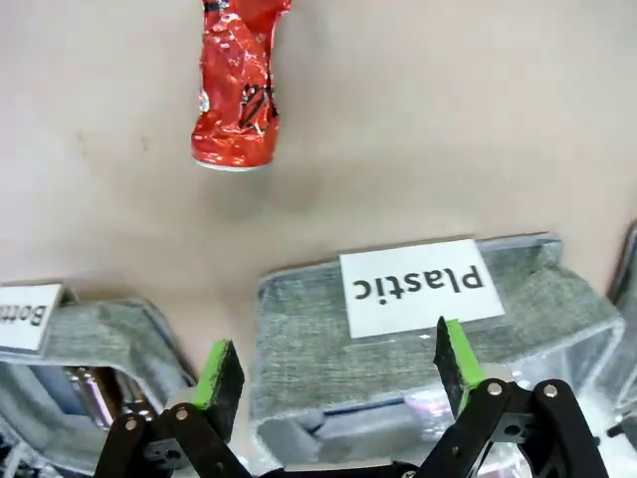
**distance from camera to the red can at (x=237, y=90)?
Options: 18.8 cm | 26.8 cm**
18.8 cm

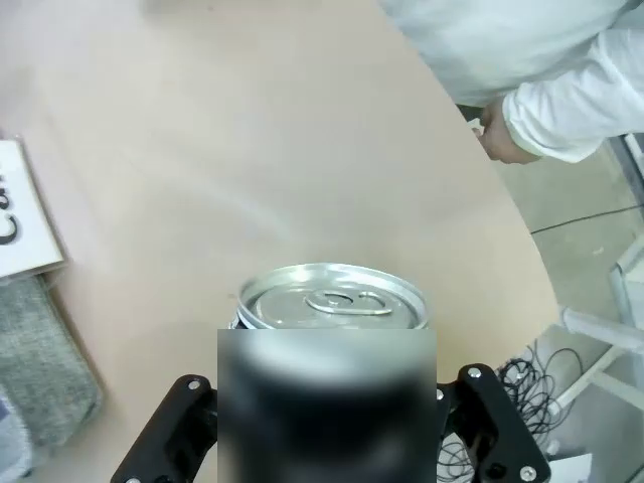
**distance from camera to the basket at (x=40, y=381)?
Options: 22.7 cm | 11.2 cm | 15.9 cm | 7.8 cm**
15.9 cm

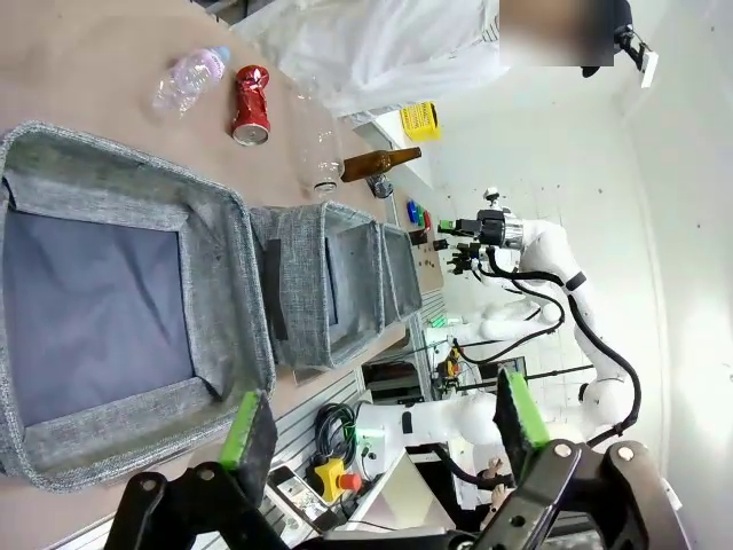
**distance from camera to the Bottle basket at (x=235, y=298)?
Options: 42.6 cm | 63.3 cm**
42.6 cm

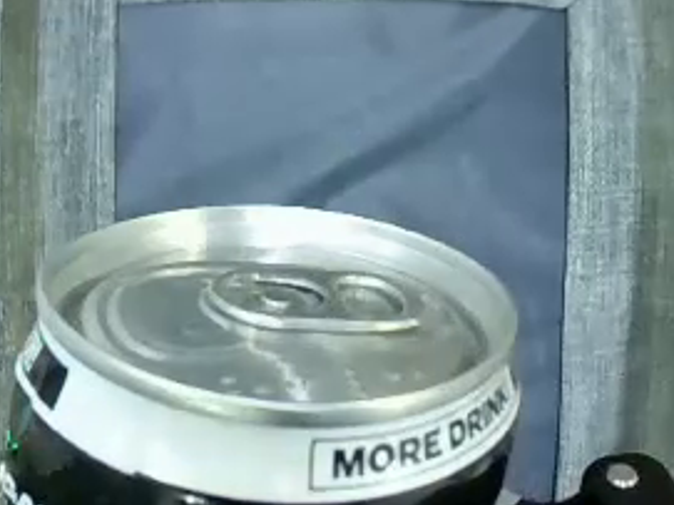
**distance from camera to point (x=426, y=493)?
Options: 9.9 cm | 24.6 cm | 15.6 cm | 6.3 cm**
9.9 cm

